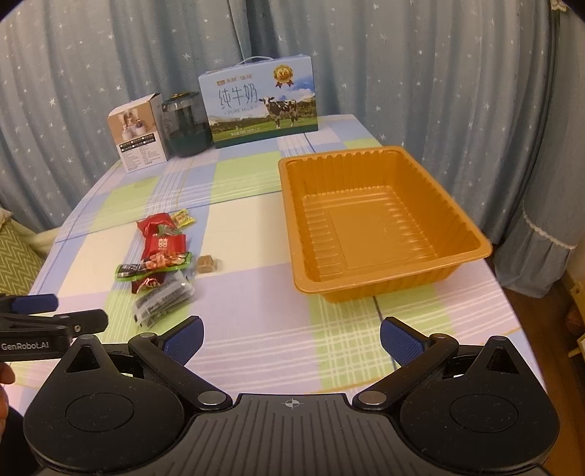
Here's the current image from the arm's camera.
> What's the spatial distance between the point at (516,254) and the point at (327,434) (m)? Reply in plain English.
The distance separating the point at (516,254) and the point at (327,434) is roughly 1.428 m.
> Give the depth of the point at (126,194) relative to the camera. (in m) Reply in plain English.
Along the camera's viewing axis, the point at (126,194) is 0.558 m out.
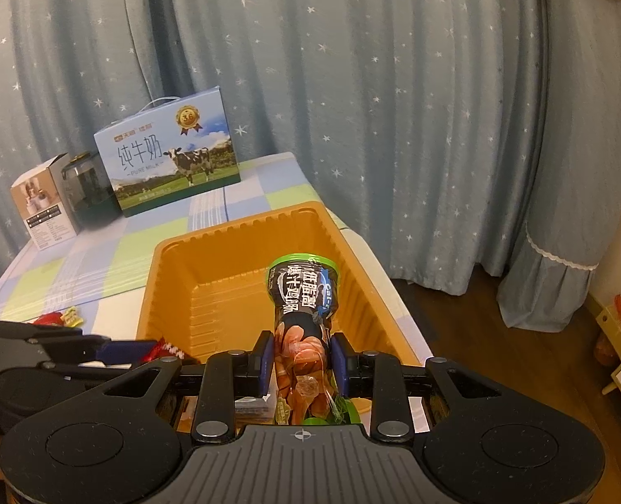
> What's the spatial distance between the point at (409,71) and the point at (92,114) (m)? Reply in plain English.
The distance separating the point at (409,71) and the point at (92,114) is roughly 0.945 m.
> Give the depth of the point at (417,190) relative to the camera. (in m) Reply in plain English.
Along the camera's viewing axis, the point at (417,190) is 1.077 m out.
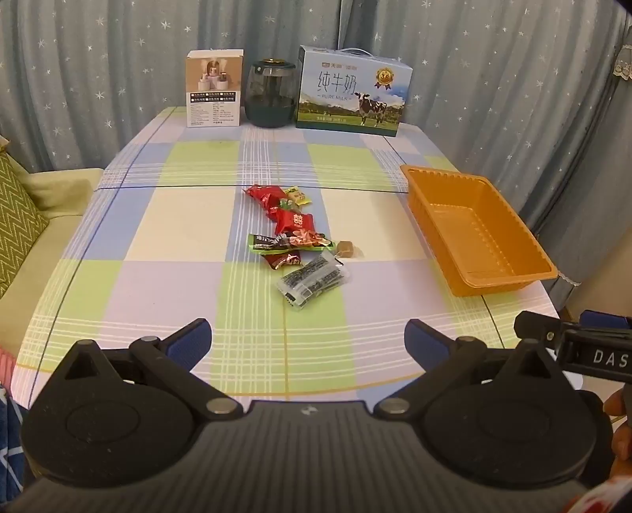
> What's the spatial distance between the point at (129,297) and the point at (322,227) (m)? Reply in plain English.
The distance separating the point at (129,297) and the point at (322,227) is roughly 0.293 m.
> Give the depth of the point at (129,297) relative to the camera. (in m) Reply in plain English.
Along the camera's viewing axis, the point at (129,297) is 0.315 m out.
